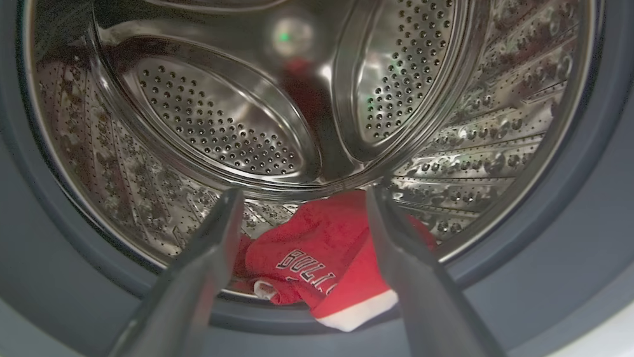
How far back from the lens is the steel drum @ x=263, y=97, in centimetres?
~47.8 cm
Are the camera and the red clothes @ x=319, y=262 separated by more than 70 cm?
no
The point at x=606, y=14 or the point at x=423, y=279, which one's closer?
the point at x=423, y=279
If I'm looking through this camera, how far away is the point at x=565, y=254, in centimetres?
~18.2 cm
